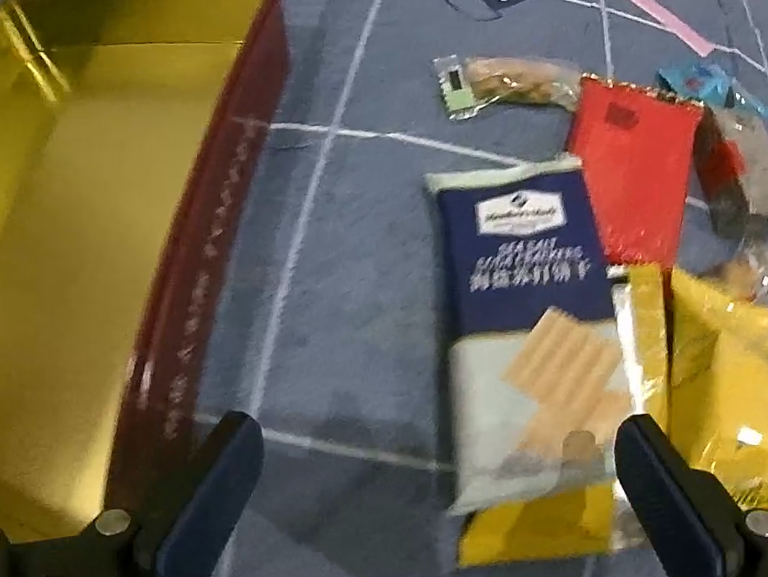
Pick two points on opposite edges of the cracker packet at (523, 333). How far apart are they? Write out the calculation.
Actual size ≈ 5.1 cm
Endpoints: (452, 339), (616, 326)
Apparent size = √((616 - 452)² + (339 - 326)²) = 165 px
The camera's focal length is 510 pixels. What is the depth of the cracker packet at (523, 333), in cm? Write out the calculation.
Distance = focal length × actual size / apparent size = 510 × 5.1 / 165 = 15.8 cm
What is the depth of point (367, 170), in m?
0.201
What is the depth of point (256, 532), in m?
0.148
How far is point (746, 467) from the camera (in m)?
0.130
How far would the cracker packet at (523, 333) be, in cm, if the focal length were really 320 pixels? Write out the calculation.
Distance = focal length × actual size / apparent size = 320 × 5.1 / 165 = 9.9 cm
